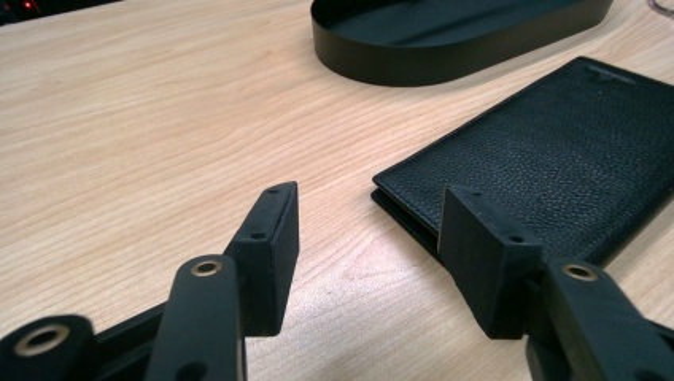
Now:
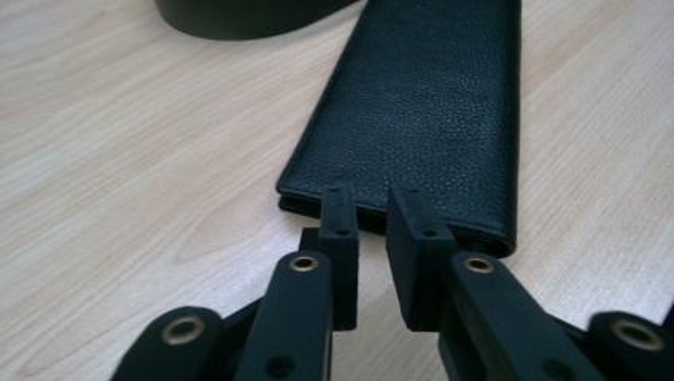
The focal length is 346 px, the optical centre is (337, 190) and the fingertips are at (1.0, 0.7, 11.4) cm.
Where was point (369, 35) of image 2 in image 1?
[529, 100]
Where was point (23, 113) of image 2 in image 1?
[209, 126]
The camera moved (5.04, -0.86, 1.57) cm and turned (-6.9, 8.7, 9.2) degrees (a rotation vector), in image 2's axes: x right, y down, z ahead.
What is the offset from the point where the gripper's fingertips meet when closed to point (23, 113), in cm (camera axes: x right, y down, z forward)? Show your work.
Same point in image 1: (209, 126)
Lens distortion: small
Corrected for the turn = (209, 126) rotated by (6.9, -8.7, -9.2) degrees = (127, 104)
Disparity in x = 127 - 23 = 104 px
Pixels from centre = 127 - 337 = -210 px
Depth = (focal length * move right - pixels from centre * move ahead) / disparity = (346 * 5.04 - (-210) * 1.57) / 104 = (1743.84 - (-329.7)) / 104 = 2073.54 / 104 = 19.9 cm
Right of the camera: about -18.3 cm
Down from the camera: about -4.5 cm
Offset = (right, down, depth) - fingertips = (-18.3, -4.5, 19.9) - (1.0, 0.7, 11.4) = (-19.3, -5.2, 8.5) cm
Between the fingers? no
